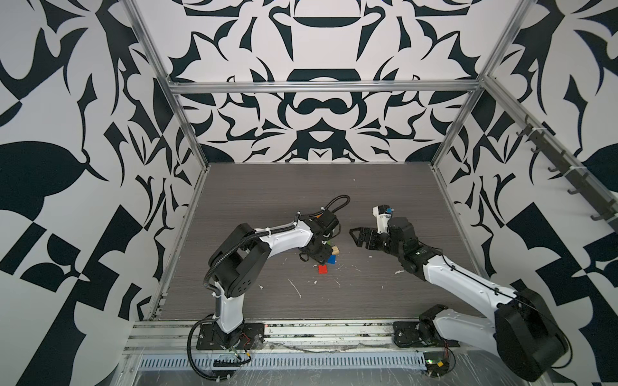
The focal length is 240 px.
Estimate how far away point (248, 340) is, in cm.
71.7
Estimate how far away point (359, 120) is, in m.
1.10
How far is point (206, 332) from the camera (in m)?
0.75
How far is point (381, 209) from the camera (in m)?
0.79
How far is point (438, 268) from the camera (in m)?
0.57
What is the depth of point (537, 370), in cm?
40.1
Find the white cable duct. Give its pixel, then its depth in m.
(376, 361), 0.715 m
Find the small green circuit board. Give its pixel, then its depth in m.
(437, 364), 0.714 m
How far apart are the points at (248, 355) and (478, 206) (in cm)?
97.8
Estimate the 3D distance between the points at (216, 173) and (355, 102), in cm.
76.4
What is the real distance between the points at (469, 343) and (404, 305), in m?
0.28
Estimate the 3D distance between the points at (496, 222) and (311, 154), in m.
0.81
